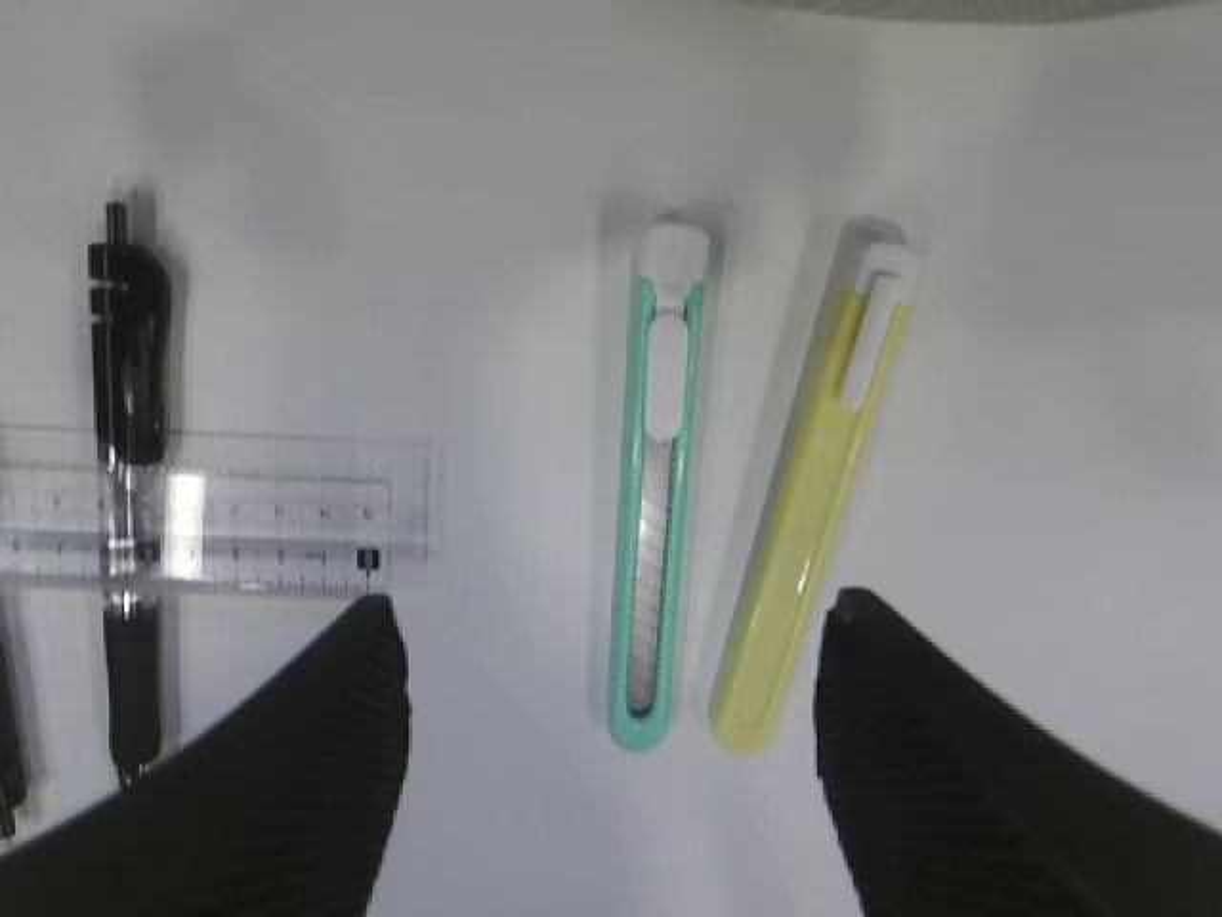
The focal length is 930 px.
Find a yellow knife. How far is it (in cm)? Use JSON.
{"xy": [812, 488], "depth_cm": 22.0}
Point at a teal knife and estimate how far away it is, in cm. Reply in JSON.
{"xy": [653, 488], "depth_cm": 22.5}
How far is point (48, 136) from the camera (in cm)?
20.8
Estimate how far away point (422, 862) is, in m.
0.248
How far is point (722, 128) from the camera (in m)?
0.210
